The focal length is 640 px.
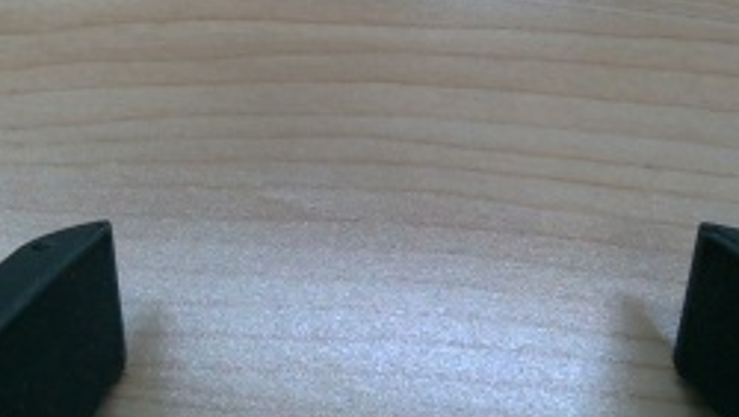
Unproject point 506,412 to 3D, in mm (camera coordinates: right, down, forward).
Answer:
(20, 30, 97)

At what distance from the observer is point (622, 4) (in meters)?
0.138

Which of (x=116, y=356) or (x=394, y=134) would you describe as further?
(x=394, y=134)

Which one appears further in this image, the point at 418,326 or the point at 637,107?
the point at 637,107

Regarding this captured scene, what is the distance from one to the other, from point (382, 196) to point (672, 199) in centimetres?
5.1

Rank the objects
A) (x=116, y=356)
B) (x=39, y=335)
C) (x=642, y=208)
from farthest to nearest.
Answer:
(x=642, y=208)
(x=116, y=356)
(x=39, y=335)

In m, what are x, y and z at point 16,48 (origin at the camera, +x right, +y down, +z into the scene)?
(-0.072, -0.032, 0.127)

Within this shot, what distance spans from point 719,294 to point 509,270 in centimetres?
3.4

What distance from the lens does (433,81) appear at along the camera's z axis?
0.127m

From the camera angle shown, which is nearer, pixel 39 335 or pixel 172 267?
pixel 39 335

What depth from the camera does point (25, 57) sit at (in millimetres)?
126

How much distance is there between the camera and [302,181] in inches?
4.51

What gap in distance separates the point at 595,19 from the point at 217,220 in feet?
0.289

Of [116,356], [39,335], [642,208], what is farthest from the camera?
[642,208]

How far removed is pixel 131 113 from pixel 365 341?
62 millimetres

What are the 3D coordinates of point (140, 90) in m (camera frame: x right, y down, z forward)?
(-0.045, -0.023, 0.123)

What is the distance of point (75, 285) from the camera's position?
0.073 m

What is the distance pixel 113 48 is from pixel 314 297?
0.222 ft

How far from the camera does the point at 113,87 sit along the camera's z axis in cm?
12.3

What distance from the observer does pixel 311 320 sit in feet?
0.335

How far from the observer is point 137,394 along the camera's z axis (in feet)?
0.313

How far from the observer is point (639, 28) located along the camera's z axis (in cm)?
13.5

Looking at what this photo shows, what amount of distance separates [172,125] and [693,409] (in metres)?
0.099
